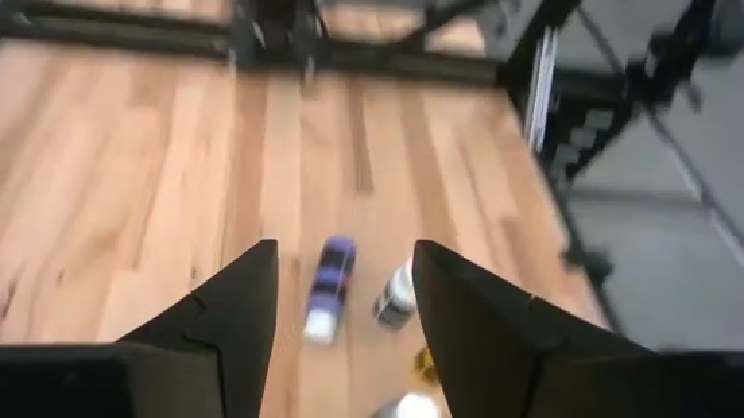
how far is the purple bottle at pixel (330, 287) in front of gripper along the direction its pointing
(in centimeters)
The purple bottle at pixel (330, 287): 24.2 centimeters.
